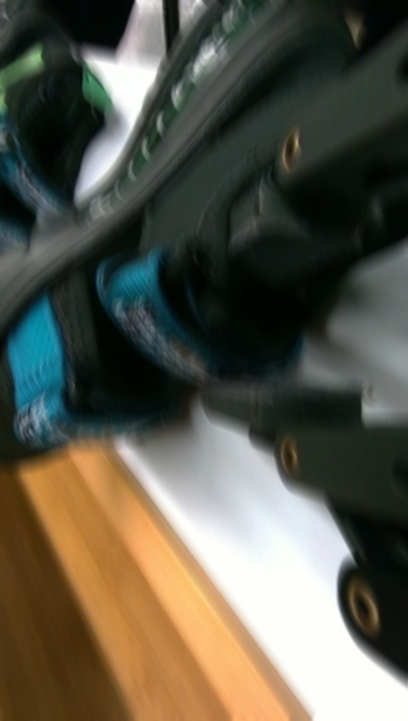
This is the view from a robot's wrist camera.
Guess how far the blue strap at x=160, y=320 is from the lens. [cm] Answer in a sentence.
In camera coordinates, the blue strap at x=160, y=320 has a depth of 8.6cm.
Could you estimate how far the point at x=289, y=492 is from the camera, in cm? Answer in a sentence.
The camera's distance to the point at x=289, y=492 comes out to 14.2cm.
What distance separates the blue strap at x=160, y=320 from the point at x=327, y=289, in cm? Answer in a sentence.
The estimated distance from the point at x=327, y=289 to the blue strap at x=160, y=320 is 5.3cm.
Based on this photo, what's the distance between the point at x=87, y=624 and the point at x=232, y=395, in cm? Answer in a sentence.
The direct distance between the point at x=87, y=624 and the point at x=232, y=395 works out to 16.7cm.
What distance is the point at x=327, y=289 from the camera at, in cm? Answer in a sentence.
Looking through the camera, the point at x=327, y=289 is about 10.8cm away.
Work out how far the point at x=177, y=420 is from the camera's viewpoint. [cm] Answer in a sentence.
The camera's distance to the point at x=177, y=420 comes out to 17.8cm.
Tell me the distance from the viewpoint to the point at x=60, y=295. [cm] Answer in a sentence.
Measured from the camera, the point at x=60, y=295 is 9.9cm away.
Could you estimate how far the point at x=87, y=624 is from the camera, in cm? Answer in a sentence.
The depth of the point at x=87, y=624 is 18.0cm.
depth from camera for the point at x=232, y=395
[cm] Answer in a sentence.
Relative to the camera, the point at x=232, y=395 sits at a depth of 8.6cm.
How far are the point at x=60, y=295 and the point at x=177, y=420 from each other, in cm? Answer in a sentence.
The point at x=177, y=420 lies at a distance from the point at x=60, y=295 of about 9.6cm.
